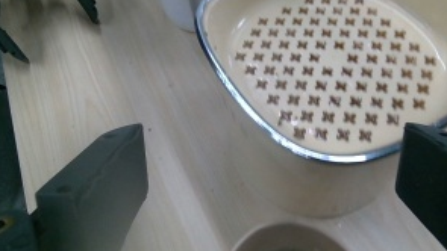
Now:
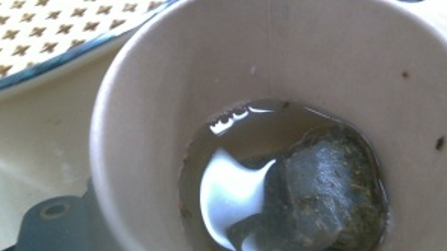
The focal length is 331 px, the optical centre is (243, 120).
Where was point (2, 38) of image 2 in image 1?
[295, 87]
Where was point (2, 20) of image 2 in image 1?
[288, 71]
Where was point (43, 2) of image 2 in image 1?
[314, 58]
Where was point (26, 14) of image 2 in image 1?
[305, 67]
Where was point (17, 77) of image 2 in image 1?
[388, 149]
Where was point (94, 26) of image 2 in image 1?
[362, 86]
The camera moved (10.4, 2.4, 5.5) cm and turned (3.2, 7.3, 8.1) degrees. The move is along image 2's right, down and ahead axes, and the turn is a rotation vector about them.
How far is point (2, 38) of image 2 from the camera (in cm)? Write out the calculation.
Match in image 1: (295, 87)
Lens distortion: small
With the camera's turn undone = (295, 87) rotated by (-3.2, -7.3, -8.1) degrees = (249, 102)
Parallax in x = 249 − 2 = 247 px
Pixels from centre = 249 − 243 = 6 px
Depth = (focal length × move right − pixels from centre × move ahead) ÷ parallax = (331 × 10.4 − 6 × 5.5) ÷ 247 = (3442.4 − 33) ÷ 247 = 3409.4 ÷ 247 = 13.8 cm
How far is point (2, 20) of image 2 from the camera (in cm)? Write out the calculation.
Match in image 1: (288, 71)
Lens distortion: small
With the camera's turn undone = (288, 71) rotated by (-3.2, -7.3, -8.1) degrees = (240, 87)
Parallax in x = 240 − 2 = 238 px
Pixels from centre = 240 − 243 = -3 px
Depth = (focal length × move right − pixels from centre × move ahead) ÷ parallax = (331 × 10.4 − (-3) × 5.5) ÷ 238 = (3442.4 − (-16.5)) ÷ 238 = 3458.9 ÷ 238 = 14.5 cm
